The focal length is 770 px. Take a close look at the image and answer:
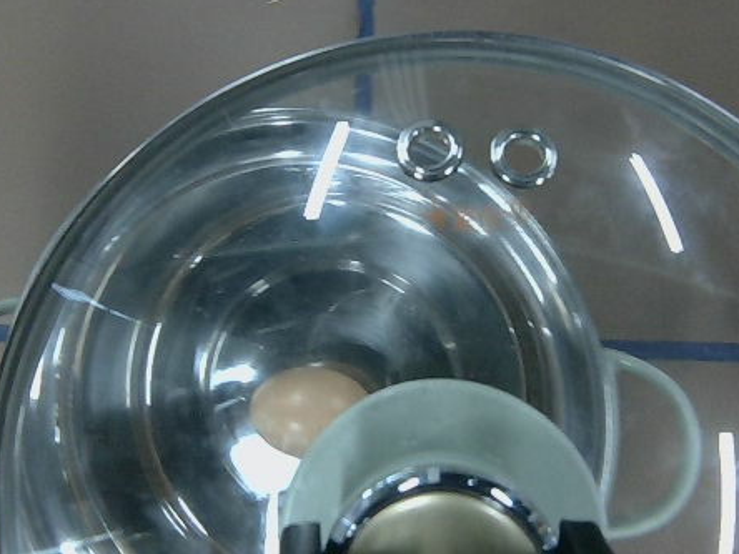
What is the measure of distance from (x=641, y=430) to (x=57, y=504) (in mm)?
301

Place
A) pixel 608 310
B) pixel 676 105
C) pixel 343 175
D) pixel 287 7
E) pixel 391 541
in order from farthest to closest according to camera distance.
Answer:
pixel 287 7 → pixel 608 310 → pixel 343 175 → pixel 676 105 → pixel 391 541

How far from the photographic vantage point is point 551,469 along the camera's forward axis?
0.548 ft

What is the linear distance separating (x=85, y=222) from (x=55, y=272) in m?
0.02

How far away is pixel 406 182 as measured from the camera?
231 millimetres

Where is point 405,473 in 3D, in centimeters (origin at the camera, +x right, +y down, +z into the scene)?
(0.7, 3.9, 15.2)

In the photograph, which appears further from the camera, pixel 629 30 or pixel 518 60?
pixel 629 30

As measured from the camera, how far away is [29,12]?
0.46m

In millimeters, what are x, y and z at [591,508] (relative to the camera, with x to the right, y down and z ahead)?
(48, 50, 166)

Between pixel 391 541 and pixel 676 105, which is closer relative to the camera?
pixel 391 541

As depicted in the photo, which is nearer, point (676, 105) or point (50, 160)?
point (676, 105)

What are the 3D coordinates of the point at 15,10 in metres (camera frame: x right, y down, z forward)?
(-0.210, -0.158, 0.464)

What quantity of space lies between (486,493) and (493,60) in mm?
116

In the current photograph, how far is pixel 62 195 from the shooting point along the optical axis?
45.5 centimetres

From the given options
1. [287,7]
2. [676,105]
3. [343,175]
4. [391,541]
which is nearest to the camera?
[391,541]

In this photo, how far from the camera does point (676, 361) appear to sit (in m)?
0.41

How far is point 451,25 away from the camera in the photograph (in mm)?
432

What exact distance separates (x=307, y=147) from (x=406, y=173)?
30 mm

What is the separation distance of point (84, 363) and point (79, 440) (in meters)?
0.02

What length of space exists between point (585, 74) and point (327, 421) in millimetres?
133

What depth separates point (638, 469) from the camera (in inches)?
16.06

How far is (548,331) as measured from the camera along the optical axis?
0.817 ft

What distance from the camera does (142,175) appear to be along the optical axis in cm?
21.2
